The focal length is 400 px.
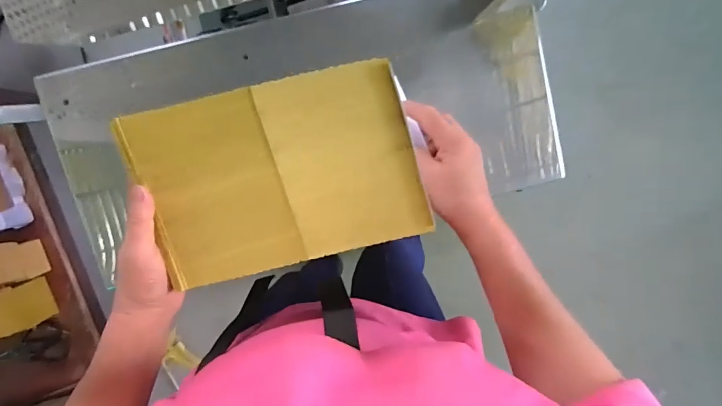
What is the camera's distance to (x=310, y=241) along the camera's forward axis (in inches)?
14.35

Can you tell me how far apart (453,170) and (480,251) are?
79 millimetres

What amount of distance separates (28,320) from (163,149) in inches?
29.75

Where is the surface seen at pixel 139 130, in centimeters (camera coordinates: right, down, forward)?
(-19.1, -6.3, 34.8)

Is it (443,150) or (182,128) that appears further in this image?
(443,150)

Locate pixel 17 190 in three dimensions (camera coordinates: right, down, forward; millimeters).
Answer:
(-719, -27, 845)

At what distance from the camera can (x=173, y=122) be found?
349mm

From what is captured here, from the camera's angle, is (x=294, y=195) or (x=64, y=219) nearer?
(x=294, y=195)

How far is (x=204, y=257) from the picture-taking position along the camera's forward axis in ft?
1.21

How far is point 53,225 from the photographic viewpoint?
87.8 centimetres

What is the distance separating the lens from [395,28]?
19.75 inches

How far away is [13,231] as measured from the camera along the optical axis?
32.51 inches

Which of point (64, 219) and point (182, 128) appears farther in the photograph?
point (64, 219)

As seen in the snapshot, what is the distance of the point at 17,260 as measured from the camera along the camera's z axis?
32.08 inches

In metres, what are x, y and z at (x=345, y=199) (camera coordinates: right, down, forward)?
(-0.014, -0.003, 0.361)

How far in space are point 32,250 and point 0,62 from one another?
0.68 meters

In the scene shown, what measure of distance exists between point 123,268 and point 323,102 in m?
0.22

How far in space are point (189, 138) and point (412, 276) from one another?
1.371 ft

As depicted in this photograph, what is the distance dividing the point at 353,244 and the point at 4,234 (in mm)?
826

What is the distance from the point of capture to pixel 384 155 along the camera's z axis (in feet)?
1.17

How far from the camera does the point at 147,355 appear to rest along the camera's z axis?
1.173 ft
